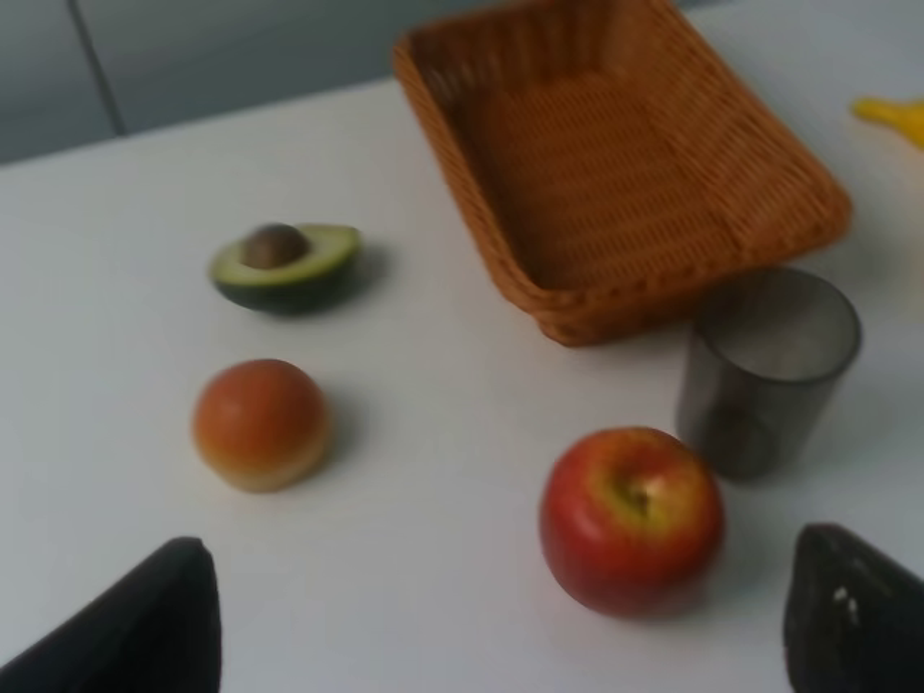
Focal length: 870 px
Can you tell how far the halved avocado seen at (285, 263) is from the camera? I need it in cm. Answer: That's 50.4 cm.
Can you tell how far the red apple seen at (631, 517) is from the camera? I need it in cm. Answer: That's 36.1 cm.
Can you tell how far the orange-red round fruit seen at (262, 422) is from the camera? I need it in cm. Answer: That's 42.5 cm.
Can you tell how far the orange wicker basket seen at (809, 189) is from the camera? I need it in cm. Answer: That's 49.4 cm.
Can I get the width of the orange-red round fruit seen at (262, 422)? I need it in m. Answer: Around 0.068 m across.
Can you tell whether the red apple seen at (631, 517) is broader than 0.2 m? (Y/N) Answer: N.
